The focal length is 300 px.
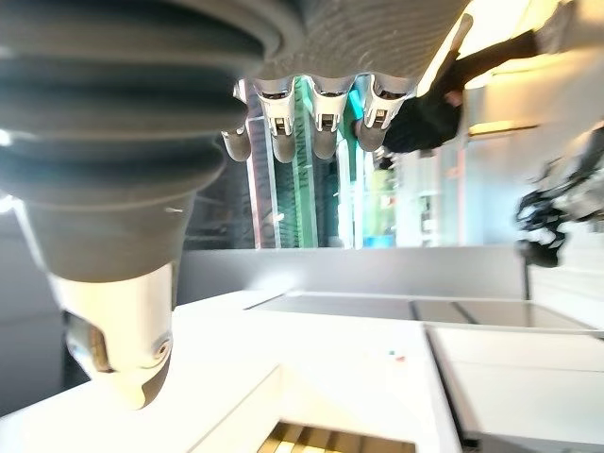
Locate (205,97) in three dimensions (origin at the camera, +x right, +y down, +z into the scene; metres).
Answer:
(-0.018, -0.032, 0.066)

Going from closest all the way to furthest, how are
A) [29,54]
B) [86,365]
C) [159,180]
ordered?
[29,54]
[159,180]
[86,365]

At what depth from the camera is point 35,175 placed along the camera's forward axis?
0.201ft

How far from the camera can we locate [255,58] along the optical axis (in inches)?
2.67

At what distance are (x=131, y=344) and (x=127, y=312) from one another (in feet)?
0.047

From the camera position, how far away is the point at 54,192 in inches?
2.44

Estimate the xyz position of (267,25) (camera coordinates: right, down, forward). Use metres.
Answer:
(-0.004, -0.045, 0.063)

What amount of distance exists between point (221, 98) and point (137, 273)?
0.056m

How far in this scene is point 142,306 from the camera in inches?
4.04

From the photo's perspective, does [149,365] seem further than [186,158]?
Yes

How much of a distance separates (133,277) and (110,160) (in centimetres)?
3.8

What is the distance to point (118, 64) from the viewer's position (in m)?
0.054

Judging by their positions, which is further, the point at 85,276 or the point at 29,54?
the point at 85,276

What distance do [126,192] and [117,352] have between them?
2.61 inches

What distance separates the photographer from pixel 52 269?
0.080m

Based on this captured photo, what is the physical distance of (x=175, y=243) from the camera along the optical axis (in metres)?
0.100

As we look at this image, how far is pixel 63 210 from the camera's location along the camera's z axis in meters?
0.070

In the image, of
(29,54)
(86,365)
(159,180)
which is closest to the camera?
(29,54)

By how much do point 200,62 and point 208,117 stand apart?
11 millimetres

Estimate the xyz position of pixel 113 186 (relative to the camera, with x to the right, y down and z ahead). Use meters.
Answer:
(-0.038, -0.012, 0.065)

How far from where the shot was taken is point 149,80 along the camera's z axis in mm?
59

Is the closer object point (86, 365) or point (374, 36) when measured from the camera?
point (374, 36)

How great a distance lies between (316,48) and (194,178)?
0.047 metres
